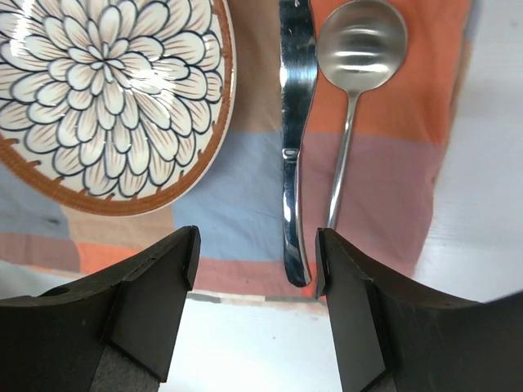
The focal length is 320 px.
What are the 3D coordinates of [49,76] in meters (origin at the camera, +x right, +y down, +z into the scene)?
(-0.159, -0.085, 0.229)

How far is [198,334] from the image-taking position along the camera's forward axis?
1.034 ft

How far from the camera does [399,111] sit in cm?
18.8

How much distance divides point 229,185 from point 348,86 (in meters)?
0.104

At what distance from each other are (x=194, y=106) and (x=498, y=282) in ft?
0.820

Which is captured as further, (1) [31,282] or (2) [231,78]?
(1) [31,282]

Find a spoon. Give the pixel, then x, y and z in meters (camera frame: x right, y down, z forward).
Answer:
(360, 41), at (0.049, -0.081, 0.171)

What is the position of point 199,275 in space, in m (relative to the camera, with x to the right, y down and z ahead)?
(-0.059, 0.069, 0.269)

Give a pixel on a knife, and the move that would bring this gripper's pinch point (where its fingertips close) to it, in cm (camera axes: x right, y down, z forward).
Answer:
(294, 147), offset (2.3, -5.0, 6.3)

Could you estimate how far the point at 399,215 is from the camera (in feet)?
0.673

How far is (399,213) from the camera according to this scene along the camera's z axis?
0.671 feet

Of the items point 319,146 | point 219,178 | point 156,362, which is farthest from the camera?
point 219,178

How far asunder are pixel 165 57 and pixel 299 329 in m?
0.245

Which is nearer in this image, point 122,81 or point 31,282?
point 122,81

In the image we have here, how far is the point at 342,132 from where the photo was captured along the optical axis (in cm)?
20.2

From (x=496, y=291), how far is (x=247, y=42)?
24.8cm

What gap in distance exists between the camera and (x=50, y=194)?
0.234 meters

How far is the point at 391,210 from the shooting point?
206 mm

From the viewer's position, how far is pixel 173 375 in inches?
13.77
